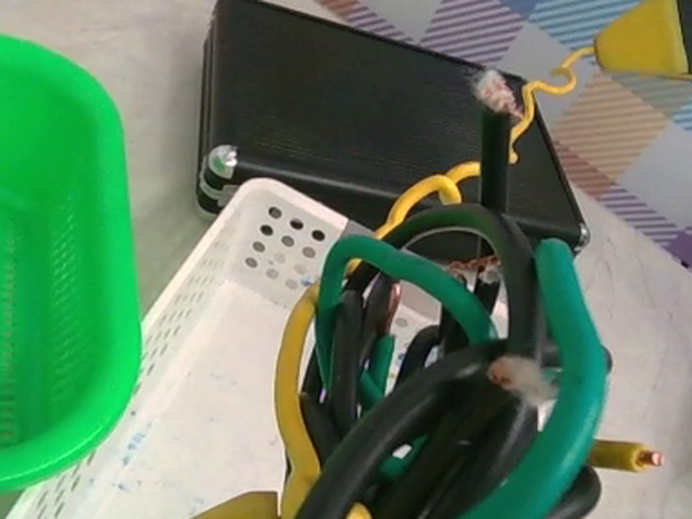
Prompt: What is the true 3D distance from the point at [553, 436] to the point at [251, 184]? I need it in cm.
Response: 37.3 cm

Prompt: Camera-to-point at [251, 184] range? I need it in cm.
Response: 42.2 cm

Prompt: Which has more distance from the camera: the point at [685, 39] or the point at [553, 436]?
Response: the point at [685, 39]

